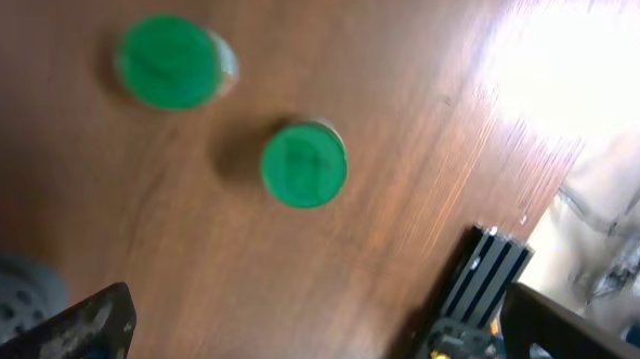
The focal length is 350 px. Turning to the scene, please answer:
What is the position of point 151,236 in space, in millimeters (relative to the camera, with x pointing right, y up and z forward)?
(-181, -61, 376)

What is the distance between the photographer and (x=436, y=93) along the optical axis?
0.33m

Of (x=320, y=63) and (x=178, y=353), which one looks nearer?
(x=320, y=63)

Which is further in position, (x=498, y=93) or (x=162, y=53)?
(x=498, y=93)

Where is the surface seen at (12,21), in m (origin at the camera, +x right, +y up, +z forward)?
(-0.283, 0.146, 0.319)

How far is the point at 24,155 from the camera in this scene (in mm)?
353

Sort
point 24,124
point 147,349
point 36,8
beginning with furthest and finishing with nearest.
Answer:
point 147,349 > point 24,124 > point 36,8

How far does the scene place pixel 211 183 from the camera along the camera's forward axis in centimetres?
36.0

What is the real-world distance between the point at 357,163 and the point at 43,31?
32.0 cm

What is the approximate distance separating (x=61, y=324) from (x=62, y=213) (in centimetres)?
37.3

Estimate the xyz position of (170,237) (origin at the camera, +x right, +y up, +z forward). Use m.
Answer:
(-0.160, -0.062, 0.376)

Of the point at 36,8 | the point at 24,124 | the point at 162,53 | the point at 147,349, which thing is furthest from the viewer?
the point at 147,349

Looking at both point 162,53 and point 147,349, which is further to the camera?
point 147,349

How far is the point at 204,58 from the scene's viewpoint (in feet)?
0.81

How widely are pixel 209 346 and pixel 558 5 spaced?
506 millimetres

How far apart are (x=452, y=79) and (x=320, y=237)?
20.6 cm

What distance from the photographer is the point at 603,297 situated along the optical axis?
1.34 m

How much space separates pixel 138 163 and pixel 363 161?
0.23 metres

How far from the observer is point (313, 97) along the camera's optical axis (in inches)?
13.22

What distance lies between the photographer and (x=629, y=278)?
1.32m

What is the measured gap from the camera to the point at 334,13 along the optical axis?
31.5 centimetres

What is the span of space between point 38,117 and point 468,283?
468 mm

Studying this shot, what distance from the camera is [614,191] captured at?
1237 millimetres
